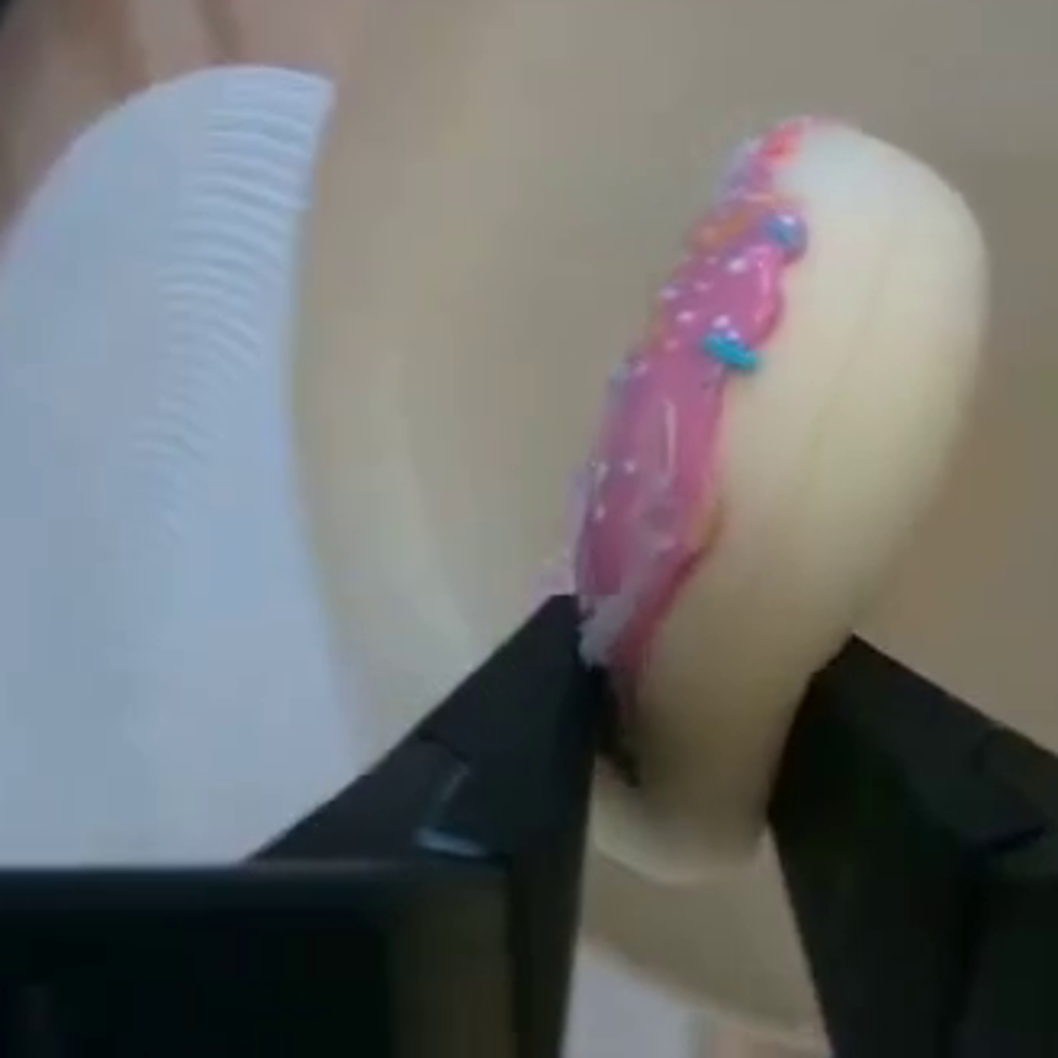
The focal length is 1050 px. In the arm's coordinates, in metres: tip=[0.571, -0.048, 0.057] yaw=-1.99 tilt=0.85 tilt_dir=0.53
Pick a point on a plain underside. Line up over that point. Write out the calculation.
Plain underside: at (805, 657)
Spot straight below the gripper: (906, 628)
Gap right in the image ~ 0.022 m (measured parallel to the ground, though from here the point appears left of the landing spot)
Gap up in the image ~ 0.001 m
Image right, in the arm's axes = (cos(yaw), sin(yaw)) = (cos(-1.99), sin(-1.99)) = (-0.407, -0.913)
Image up, in the arm's axes = (-sin(yaw), cos(yaw)) = (0.913, -0.407)
Move = gap right * image right + gap up * image up = 0.022 * (-0.407, -0.913) + 0.001 * (0.913, -0.407) = (-0.008, -0.020) m
Target = tip + move = (0.571, -0.048) + (-0.008, -0.020) = (0.563, -0.068) m
Length of the move = sqrt((-0.008)**2 + (-0.020)**2) = 0.022 m
Lined up before moving (within 0.02 m)? 0.022 >= 0.02, so no
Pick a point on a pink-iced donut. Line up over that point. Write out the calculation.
Pink-iced donut: at (773, 480)
Spot straight below the gripper: (906, 628)
Gap right in the image ~ 0.024 m (measured parallel to the ground, though from here the point appears left of the landing spot)
Gap up in the image ~ 0.015 m
Image right, in the arm's axes = (cos(yaw), sin(yaw)) = (cos(-1.99), sin(-1.99)) = (-0.407, -0.913)
Image up, in the arm's axes = (-sin(yaw), cos(yaw)) = (0.913, -0.407)
Move = gap right * image right + gap up * image up = 0.024 * (-0.407, -0.913) + 0.015 * (0.913, -0.407) = (0.004, -0.028) m
Target = tip + move = (0.571, -0.048) + (0.004, -0.028) = (0.575, -0.076) m
Length of the move = sqrt(0.004**2 + (-0.028)**2) = 0.028 m
Lined up before moving (within 0.02 m)? 0.028 >= 0.02, so no
